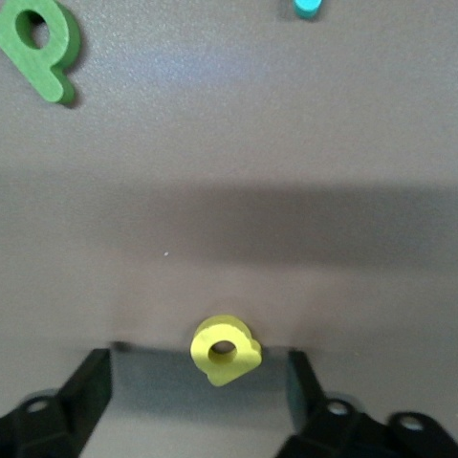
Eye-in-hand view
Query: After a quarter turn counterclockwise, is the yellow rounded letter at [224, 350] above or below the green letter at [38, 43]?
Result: Above.
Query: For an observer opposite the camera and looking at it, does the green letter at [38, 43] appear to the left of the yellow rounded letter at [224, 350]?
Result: No.
